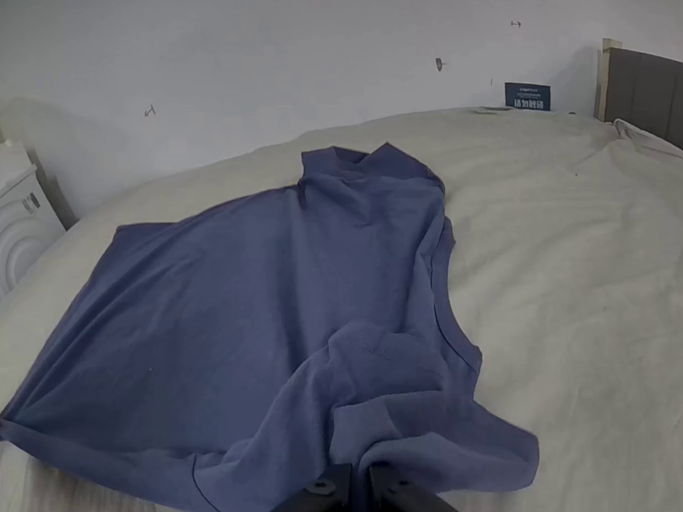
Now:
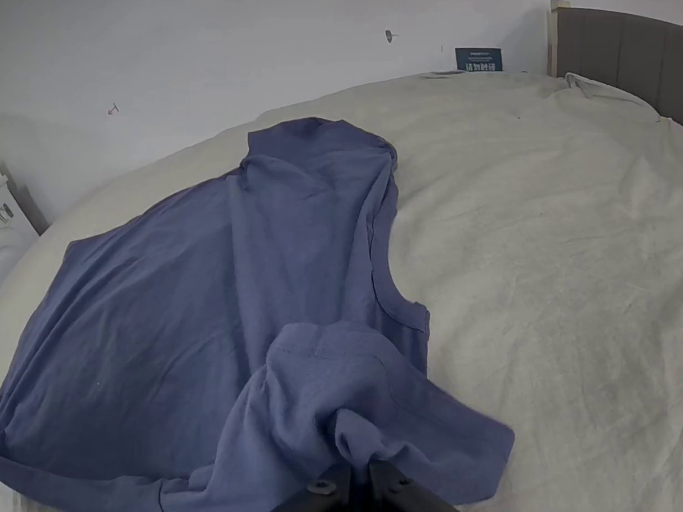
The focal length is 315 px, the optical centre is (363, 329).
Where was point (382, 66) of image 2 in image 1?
[429, 94]
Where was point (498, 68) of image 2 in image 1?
[545, 107]
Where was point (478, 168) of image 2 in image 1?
[540, 238]
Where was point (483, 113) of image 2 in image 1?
[538, 164]
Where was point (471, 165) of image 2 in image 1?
[532, 234]
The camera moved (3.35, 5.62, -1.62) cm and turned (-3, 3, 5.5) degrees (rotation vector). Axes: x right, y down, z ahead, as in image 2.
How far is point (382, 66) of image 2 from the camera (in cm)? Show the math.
Same point in image 1: (429, 94)
Lens distortion: too large to triangulate
Depth by eye ≈ 79.8 cm
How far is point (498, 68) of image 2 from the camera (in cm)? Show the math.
Same point in image 1: (545, 107)
Lens distortion: too large to triangulate
Depth by eye ≈ 80.6 cm
